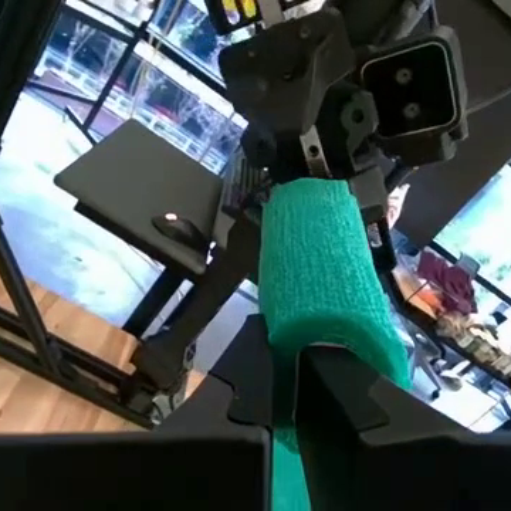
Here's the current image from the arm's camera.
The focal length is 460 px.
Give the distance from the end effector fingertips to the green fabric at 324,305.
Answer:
about 2.0 cm
